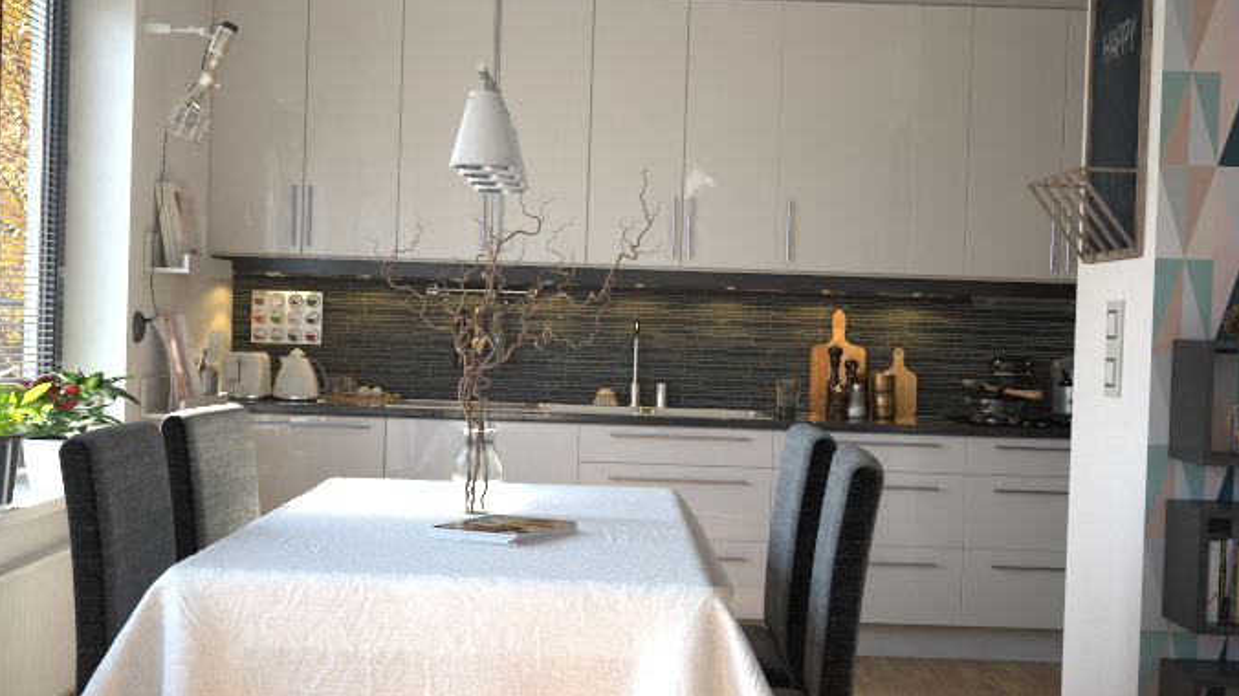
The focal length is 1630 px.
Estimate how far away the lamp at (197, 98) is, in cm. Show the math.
Opposite edges: (194, 27), (194, 143)
Actual size ≈ 37.2 cm
Size in pixels = 143 - 27 = 116 px
Distance = focal length * actual size / size in pixels = 1630 * 37.2 / 116 = 522.7 cm
